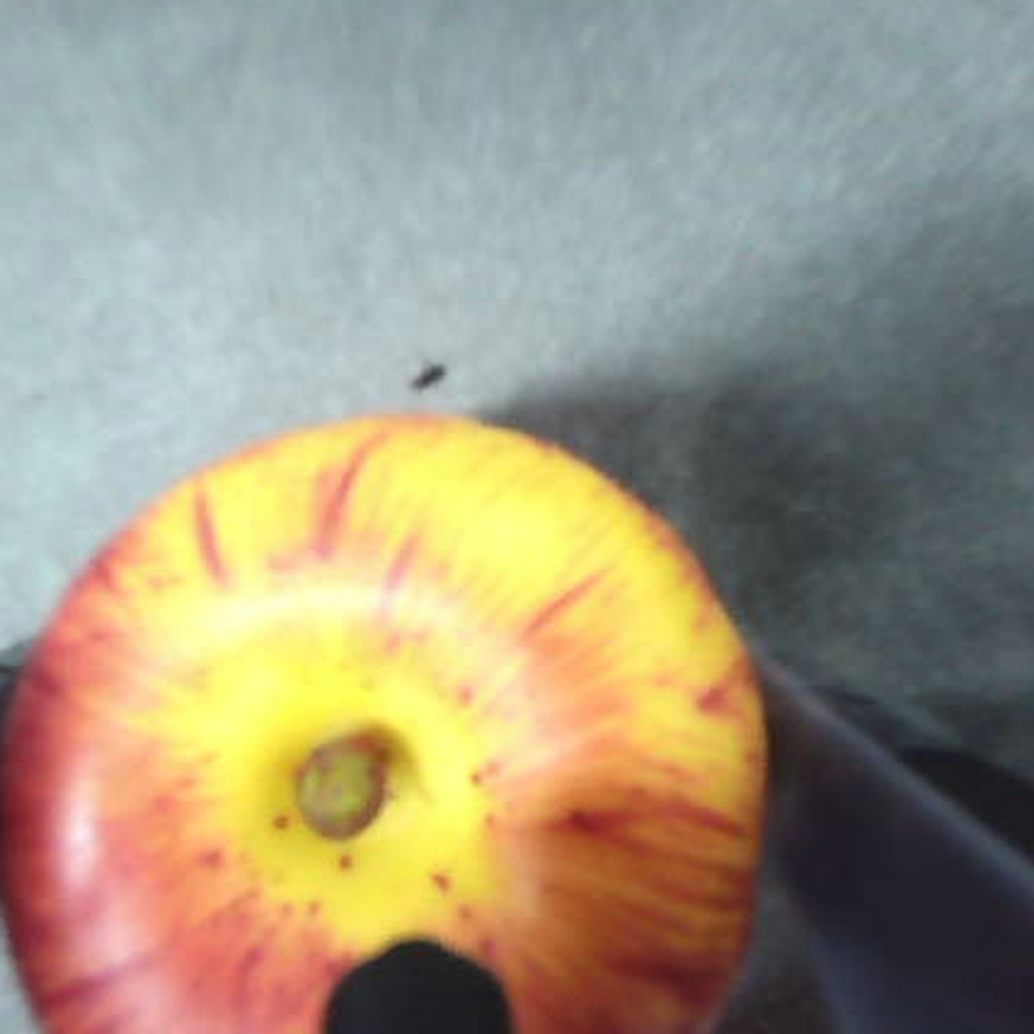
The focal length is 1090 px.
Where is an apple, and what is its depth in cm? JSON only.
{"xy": [393, 684], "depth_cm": 8.3}
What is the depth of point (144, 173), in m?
0.152
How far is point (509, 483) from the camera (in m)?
0.087
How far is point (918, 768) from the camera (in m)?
0.099
